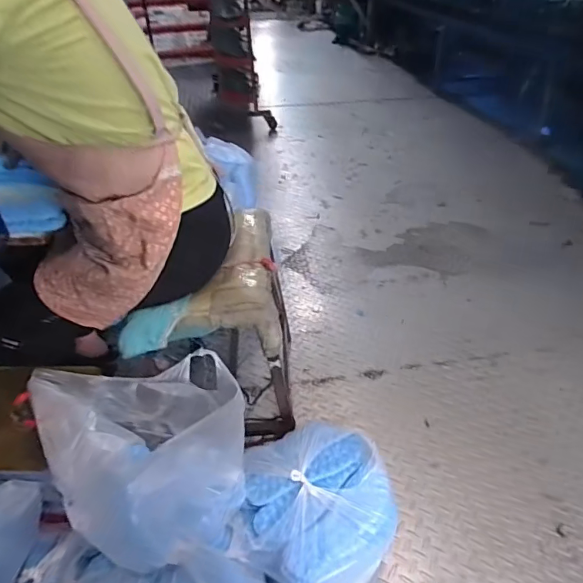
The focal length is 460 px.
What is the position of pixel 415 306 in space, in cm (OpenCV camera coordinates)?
(45.6, 5.6, 164.8)

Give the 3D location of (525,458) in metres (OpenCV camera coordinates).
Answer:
(0.600, 0.428, 1.134)

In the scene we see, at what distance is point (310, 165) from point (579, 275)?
1544 mm

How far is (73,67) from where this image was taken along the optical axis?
2.122 ft

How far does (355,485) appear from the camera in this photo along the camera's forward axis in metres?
0.855

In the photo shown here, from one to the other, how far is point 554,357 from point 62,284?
138.0cm

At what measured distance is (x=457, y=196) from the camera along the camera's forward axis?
2337 millimetres

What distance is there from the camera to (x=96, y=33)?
645 millimetres

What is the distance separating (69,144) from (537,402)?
1.304m

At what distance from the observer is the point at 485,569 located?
0.941 metres

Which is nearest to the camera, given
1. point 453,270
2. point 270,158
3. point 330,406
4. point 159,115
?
point 159,115

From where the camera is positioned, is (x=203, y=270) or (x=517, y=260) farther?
(x=517, y=260)

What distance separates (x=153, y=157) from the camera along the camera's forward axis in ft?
2.507

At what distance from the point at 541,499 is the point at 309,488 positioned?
0.624 m

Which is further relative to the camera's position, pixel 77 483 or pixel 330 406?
pixel 330 406

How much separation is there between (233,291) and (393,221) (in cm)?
144.7

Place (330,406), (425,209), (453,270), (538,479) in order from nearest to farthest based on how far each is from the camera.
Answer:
(538,479) → (330,406) → (453,270) → (425,209)

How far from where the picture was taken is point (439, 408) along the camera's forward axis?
1.271 meters

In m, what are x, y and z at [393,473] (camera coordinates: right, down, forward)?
(0.255, 0.454, 1.118)

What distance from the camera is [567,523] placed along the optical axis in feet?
3.333

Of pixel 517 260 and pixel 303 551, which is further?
pixel 517 260

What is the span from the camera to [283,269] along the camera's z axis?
1.848 m

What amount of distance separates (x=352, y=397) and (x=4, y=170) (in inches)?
41.10
